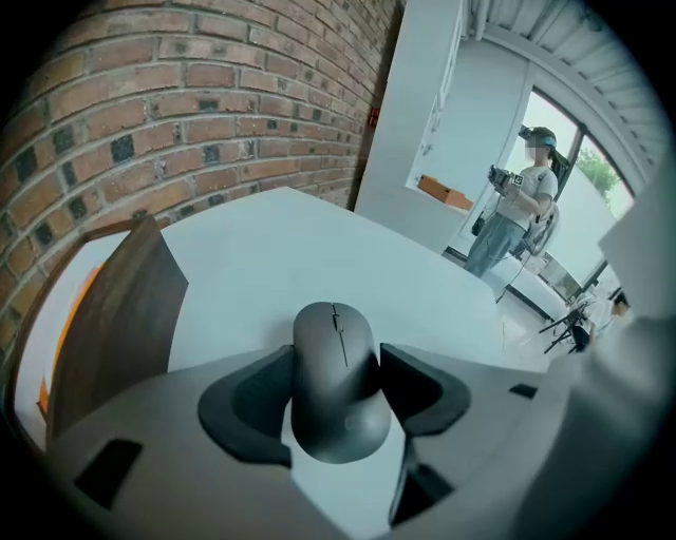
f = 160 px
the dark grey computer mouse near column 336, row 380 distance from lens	77 millimetres
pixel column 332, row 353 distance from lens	87 millimetres
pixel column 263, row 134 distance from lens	320 millimetres
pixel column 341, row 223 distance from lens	324 millimetres
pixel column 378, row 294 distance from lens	202 millimetres
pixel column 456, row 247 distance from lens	1848 millimetres
